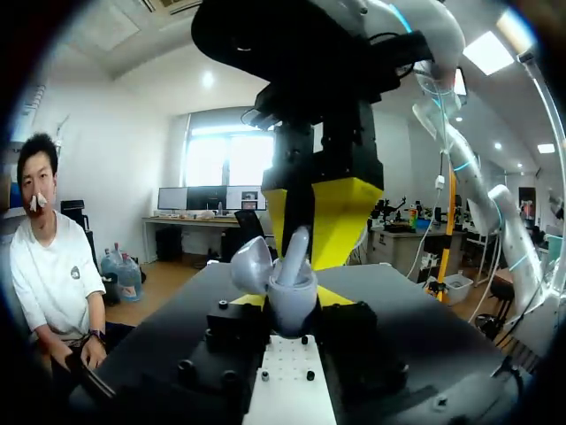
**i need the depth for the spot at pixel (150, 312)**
114.3 centimetres

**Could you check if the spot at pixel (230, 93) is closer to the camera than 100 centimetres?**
no

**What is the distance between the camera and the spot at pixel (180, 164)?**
273.7 centimetres

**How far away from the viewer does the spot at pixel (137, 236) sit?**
199.0 centimetres

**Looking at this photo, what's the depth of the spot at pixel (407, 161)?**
266.9 centimetres

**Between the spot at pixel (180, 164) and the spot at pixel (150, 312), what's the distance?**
246.7 centimetres

